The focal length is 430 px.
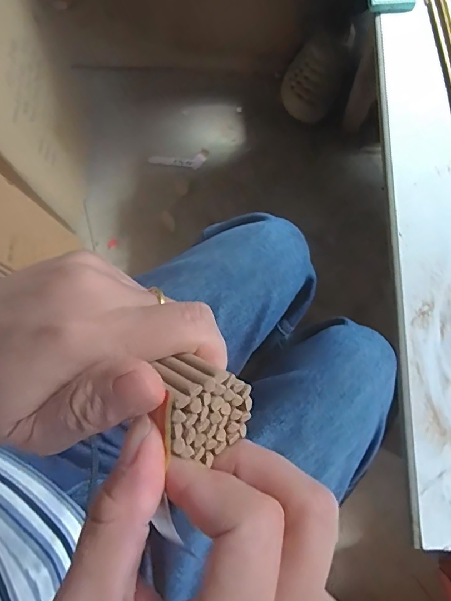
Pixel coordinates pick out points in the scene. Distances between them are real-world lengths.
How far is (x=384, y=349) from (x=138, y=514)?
335mm

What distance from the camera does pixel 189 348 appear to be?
151 millimetres

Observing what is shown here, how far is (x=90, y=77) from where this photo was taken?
967 millimetres

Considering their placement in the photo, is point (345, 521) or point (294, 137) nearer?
point (345, 521)

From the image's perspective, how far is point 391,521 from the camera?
0.769 meters

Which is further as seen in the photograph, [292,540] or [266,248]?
[266,248]

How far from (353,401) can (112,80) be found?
35.65 inches

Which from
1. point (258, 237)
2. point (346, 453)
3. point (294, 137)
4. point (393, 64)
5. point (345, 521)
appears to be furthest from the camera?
point (294, 137)

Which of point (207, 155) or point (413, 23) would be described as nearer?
point (413, 23)

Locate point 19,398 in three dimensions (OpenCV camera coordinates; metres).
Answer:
(-0.065, 0.031, 0.146)

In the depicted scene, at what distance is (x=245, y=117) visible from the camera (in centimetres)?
94.7

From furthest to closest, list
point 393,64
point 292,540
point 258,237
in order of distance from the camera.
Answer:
point 393,64 > point 258,237 > point 292,540

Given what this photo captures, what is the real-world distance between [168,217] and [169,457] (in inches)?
31.45

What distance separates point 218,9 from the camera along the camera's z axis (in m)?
0.894

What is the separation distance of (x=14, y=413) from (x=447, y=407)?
37.6 cm

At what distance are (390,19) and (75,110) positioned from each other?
0.637 meters

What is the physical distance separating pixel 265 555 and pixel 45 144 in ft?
2.528

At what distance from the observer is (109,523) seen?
5.10 inches

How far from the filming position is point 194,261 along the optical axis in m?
0.423

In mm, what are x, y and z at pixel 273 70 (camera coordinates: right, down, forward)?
(109, -514, 923)

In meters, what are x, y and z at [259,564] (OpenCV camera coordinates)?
(0.009, 0.069, 0.115)

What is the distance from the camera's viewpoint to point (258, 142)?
934 mm

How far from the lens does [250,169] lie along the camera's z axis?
36.14 inches
